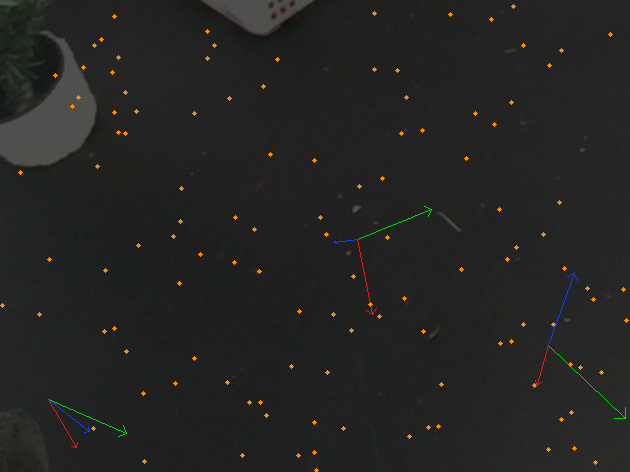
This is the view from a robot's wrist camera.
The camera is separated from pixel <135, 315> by 487 millimeters.
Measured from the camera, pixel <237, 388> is 434 millimeters away.
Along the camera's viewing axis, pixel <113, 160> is 586 millimeters out.
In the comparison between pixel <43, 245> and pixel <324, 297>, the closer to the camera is pixel <324, 297>.
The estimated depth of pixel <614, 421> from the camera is 360 millimeters.
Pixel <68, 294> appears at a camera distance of 514 millimeters.
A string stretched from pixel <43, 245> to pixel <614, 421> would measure 418 millimeters.
